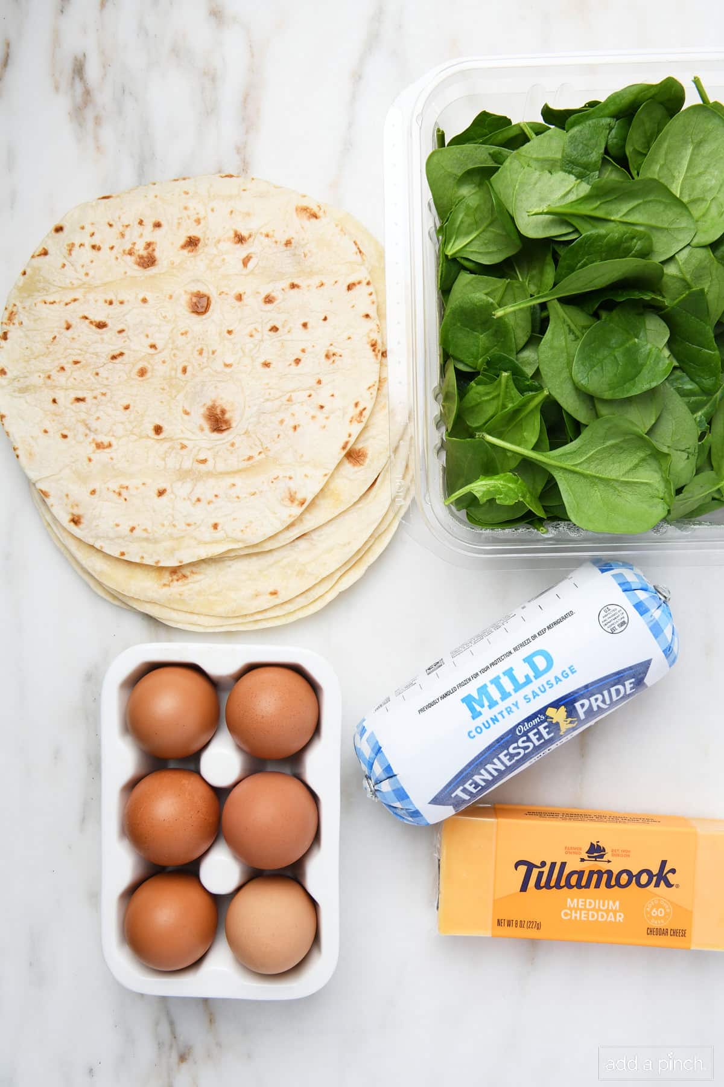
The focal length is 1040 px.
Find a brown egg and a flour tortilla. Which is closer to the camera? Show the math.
Brown egg: pixel (270, 924), depth ≈ 49.0 cm
Flour tortilla: pixel (250, 569), depth ≈ 55.2 cm
Comparison: 49.0 < 55.2
Closer: brown egg
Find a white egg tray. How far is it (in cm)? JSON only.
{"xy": [218, 854], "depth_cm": 51.6}
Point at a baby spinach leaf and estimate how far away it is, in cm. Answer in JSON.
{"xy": [608, 476], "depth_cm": 48.3}
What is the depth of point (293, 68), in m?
0.57
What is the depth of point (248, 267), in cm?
54.5
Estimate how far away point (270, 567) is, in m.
0.55
